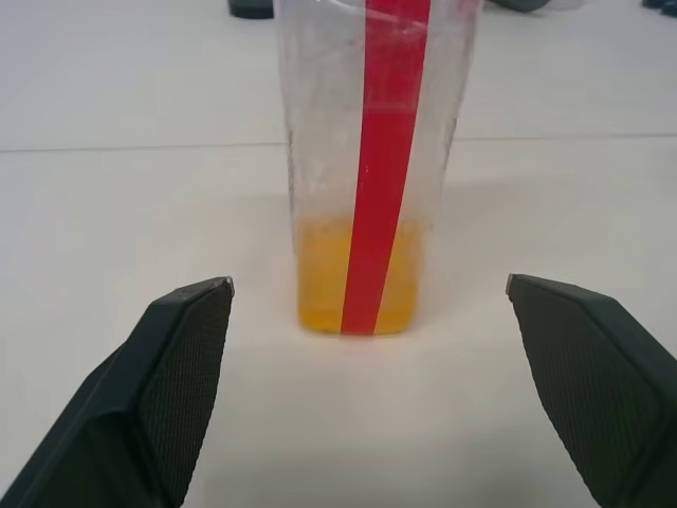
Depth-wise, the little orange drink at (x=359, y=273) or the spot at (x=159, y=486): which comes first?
spot at (x=159, y=486)
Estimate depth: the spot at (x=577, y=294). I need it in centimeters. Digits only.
8.1
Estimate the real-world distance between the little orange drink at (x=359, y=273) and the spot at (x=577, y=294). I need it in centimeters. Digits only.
6.7
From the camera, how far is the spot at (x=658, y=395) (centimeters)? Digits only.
5.9
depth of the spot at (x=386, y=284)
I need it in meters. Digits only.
0.137
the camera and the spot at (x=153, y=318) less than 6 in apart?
Yes
